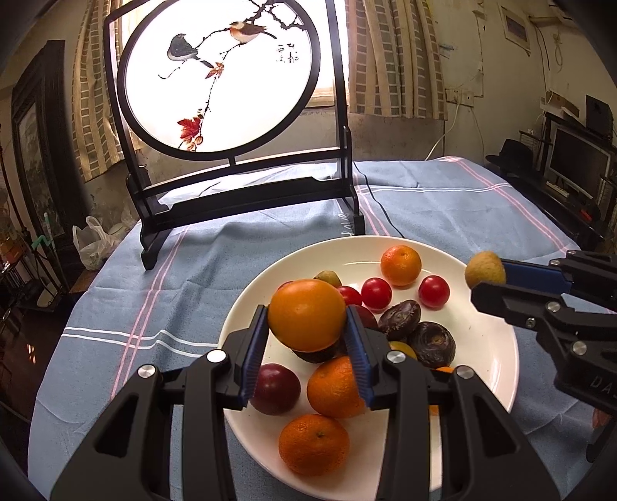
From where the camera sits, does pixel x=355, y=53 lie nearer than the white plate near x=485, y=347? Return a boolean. False
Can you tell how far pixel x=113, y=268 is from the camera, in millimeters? 316 millimeters
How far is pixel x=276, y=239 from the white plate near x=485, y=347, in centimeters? 29.9 centimeters
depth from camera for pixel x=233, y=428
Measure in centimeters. 11.7 centimeters
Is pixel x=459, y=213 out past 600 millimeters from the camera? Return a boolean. False
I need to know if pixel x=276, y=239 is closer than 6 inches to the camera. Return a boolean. False
